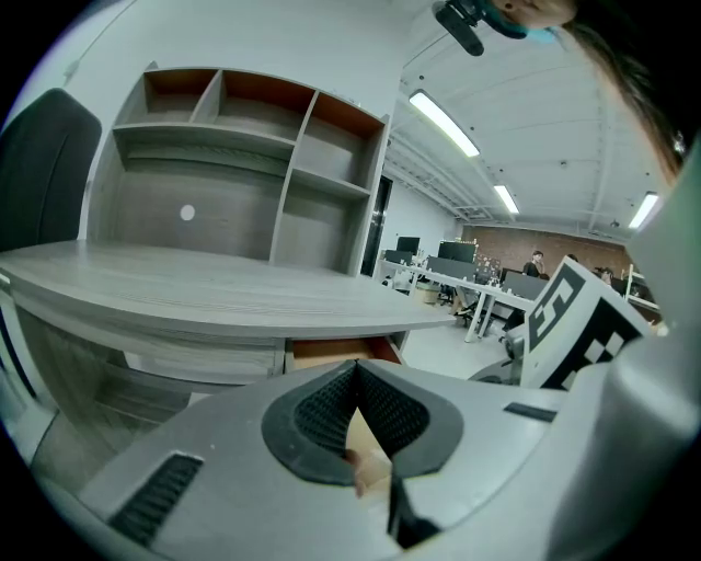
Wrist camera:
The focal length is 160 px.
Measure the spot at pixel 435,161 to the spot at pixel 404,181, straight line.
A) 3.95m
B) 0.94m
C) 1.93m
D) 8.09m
B

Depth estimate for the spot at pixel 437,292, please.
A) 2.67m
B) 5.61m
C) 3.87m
A

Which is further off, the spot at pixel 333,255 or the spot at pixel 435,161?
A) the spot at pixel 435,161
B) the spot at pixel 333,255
A

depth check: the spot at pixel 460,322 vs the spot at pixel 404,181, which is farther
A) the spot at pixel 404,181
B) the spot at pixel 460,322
A

